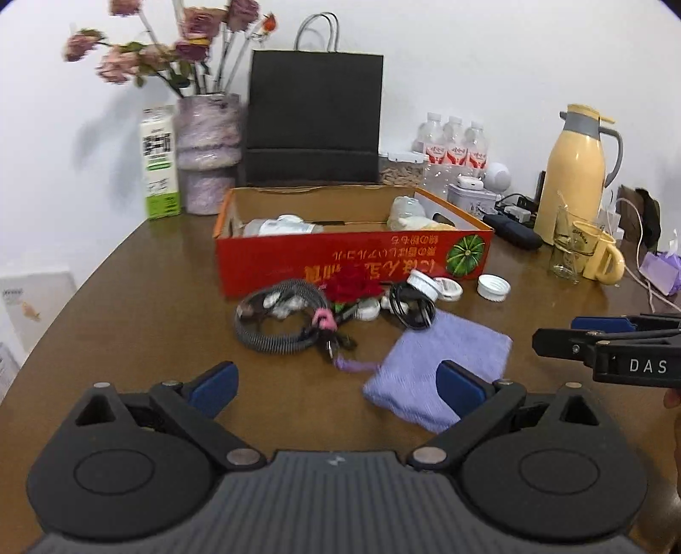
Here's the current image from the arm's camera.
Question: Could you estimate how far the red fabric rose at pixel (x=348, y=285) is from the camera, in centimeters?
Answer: 29.9 centimeters

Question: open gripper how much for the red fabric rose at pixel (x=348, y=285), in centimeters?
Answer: 4.8 centimeters

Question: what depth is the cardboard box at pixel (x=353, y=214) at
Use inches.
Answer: 21.5 inches

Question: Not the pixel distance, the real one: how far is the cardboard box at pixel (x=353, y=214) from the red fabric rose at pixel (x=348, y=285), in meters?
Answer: 0.276 meters

